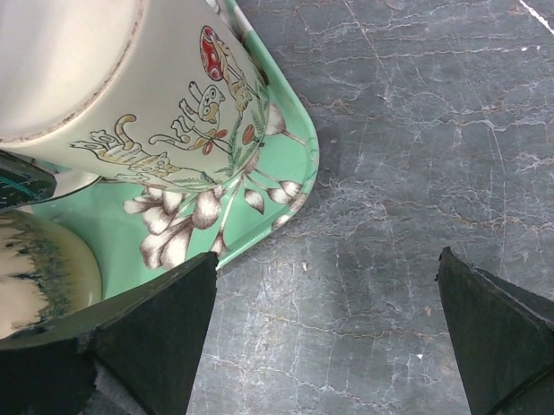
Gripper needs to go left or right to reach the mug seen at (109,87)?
Easy: left.
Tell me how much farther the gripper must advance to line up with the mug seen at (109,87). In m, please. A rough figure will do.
Close to 0.03 meters.
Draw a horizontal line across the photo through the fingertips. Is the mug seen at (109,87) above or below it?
In the photo, the mug seen at (109,87) is above the fingertips.
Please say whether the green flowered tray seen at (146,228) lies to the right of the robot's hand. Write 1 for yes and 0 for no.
0
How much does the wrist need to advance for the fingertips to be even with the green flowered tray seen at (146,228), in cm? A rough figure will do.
Still 7 centimeters.
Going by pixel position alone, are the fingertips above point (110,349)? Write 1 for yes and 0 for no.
1.
